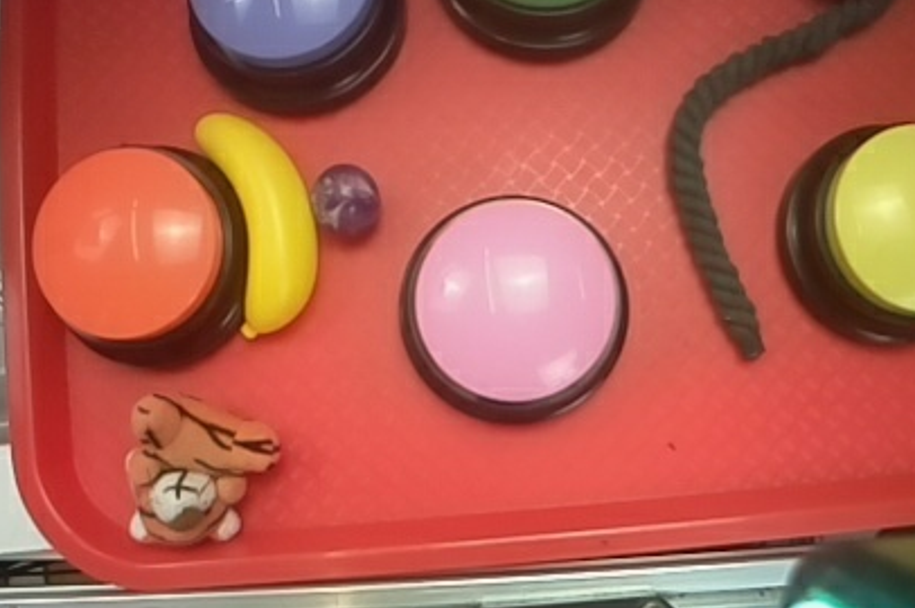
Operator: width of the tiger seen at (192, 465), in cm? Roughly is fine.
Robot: 4 centimeters.
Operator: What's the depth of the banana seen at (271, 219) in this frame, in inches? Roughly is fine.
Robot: 11 inches.
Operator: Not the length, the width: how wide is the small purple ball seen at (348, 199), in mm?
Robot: 24 millimeters.
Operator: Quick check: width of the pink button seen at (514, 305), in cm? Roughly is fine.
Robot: 8 centimeters.
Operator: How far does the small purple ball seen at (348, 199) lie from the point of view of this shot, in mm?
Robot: 268 millimeters.
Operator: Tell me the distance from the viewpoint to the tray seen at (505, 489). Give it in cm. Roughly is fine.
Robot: 29 centimeters.
